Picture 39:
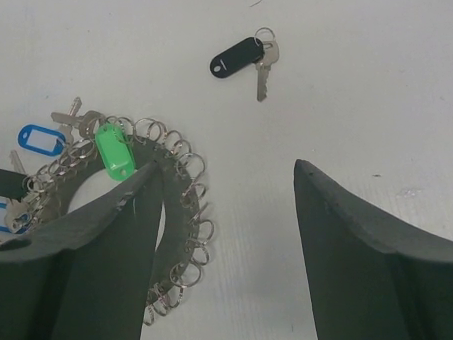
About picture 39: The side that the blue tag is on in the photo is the left.
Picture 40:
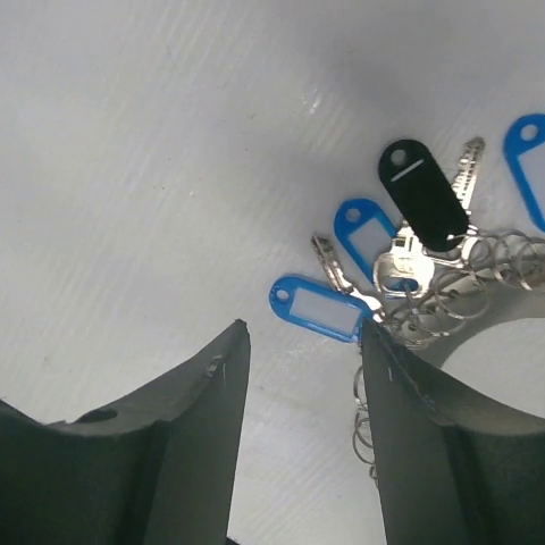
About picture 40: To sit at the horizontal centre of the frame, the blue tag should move left.
